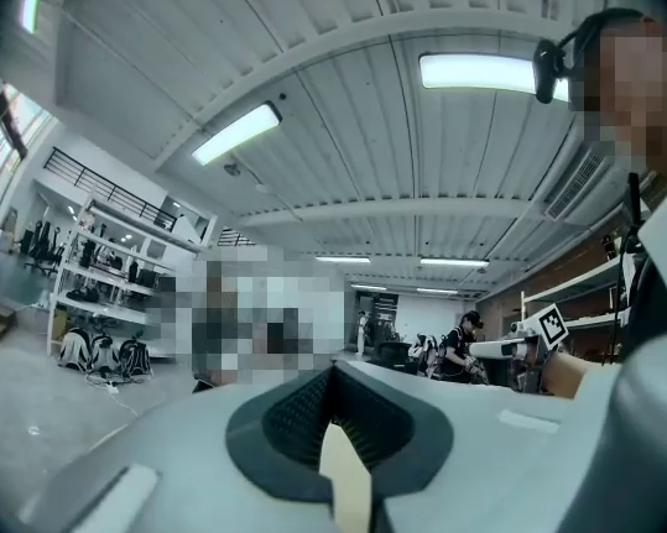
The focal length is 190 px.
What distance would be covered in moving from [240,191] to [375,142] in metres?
2.245

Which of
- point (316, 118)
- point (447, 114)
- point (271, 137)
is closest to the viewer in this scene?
point (447, 114)

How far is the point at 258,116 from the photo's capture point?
1.110 metres

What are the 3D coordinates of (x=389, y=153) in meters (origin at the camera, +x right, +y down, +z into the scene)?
(0.567, -1.146, 1.696)

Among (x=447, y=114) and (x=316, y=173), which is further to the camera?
(x=316, y=173)

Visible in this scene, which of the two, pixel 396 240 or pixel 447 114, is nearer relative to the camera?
pixel 447 114

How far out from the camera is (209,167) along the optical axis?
2.225 meters

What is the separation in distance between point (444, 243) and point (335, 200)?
215.7 centimetres

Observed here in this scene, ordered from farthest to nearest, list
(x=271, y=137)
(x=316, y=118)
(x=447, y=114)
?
1. (x=271, y=137)
2. (x=316, y=118)
3. (x=447, y=114)

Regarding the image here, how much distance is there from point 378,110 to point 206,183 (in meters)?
2.824

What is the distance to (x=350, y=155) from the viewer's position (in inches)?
71.21

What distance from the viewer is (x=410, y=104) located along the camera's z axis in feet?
3.759

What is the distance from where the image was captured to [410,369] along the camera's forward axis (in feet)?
4.042

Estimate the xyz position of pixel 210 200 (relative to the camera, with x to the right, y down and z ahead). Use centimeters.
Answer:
(-229.4, -123.6, 303.3)

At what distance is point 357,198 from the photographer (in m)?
2.525

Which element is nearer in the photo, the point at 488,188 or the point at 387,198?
the point at 488,188

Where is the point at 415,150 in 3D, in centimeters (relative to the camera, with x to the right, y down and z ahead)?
(79.5, -113.1, 156.6)

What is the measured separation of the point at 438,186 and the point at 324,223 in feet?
6.648

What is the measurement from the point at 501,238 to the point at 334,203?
2830mm

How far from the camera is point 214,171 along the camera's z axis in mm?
2304

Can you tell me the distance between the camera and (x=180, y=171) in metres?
2.291

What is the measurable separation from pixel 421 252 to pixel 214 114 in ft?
13.280

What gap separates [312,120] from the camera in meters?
1.466
